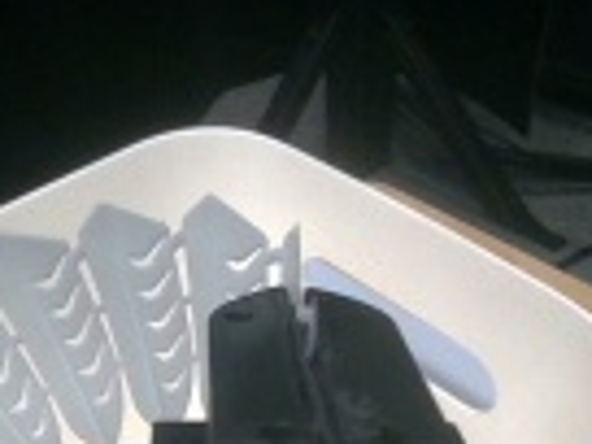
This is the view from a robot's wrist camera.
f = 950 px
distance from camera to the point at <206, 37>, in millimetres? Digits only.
1484
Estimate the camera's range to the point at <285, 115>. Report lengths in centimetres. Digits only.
145.8
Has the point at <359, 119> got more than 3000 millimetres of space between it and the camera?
No.
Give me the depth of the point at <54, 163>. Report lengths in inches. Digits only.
55.2
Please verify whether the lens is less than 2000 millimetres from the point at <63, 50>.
Yes.
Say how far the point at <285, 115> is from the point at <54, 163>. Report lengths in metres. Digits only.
0.354
